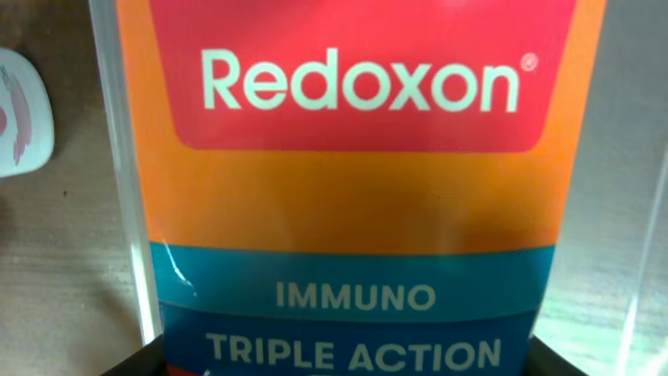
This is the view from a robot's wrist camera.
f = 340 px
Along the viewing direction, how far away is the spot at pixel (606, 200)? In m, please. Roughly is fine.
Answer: 0.15m
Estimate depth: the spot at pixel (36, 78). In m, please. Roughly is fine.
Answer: 0.18m
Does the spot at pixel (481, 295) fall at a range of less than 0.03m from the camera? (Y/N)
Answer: N
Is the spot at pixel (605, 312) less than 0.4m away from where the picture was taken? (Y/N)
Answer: Y
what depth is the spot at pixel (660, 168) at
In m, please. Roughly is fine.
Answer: 0.14m
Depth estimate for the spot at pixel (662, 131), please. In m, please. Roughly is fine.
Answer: 0.14m
